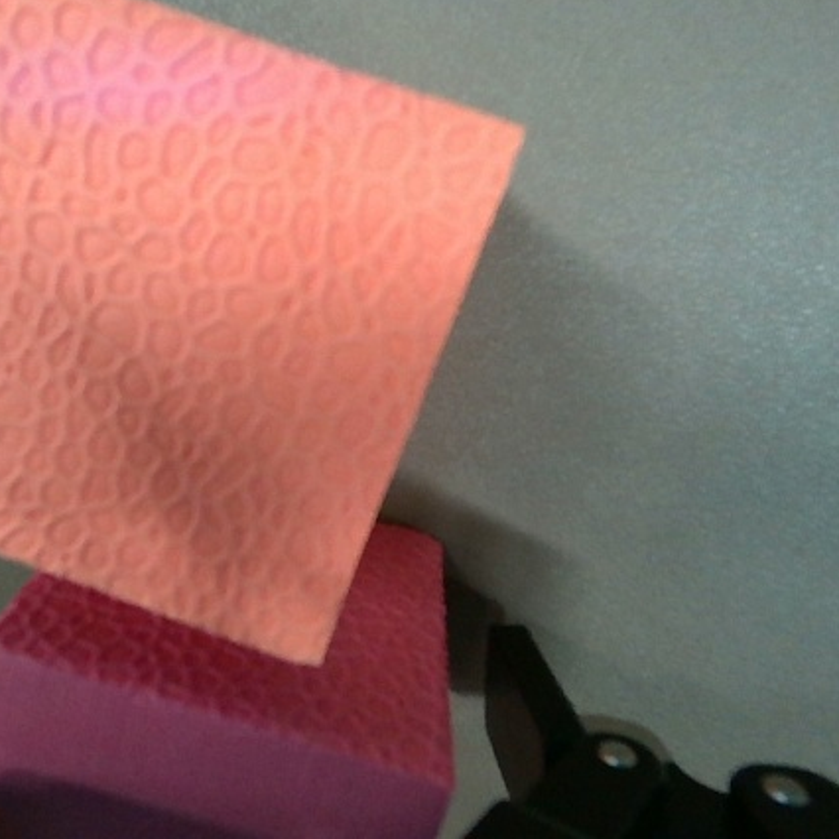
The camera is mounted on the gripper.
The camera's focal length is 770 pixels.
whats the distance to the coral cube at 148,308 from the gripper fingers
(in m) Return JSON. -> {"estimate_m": 0.114}
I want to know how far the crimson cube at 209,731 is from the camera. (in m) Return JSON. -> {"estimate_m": 0.089}
